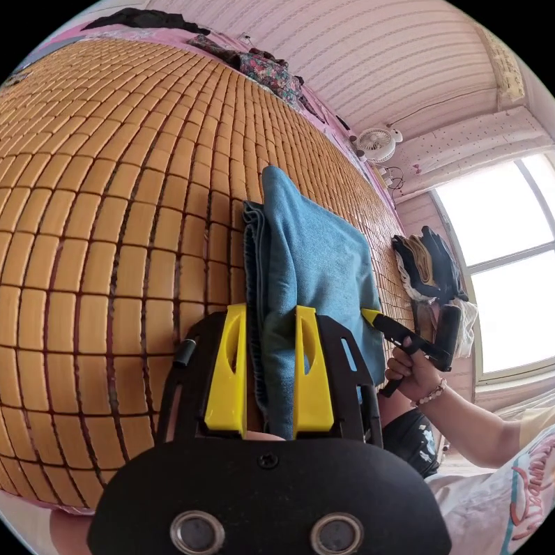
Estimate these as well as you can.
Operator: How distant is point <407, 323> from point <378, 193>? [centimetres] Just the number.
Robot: 70.9
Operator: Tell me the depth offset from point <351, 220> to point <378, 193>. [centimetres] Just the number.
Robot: 48.5
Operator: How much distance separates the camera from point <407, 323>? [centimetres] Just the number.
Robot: 58.8
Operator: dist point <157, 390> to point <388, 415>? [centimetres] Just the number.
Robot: 49.9
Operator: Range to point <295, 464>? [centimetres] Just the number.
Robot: 3.7
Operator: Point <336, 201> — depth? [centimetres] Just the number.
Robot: 42.5
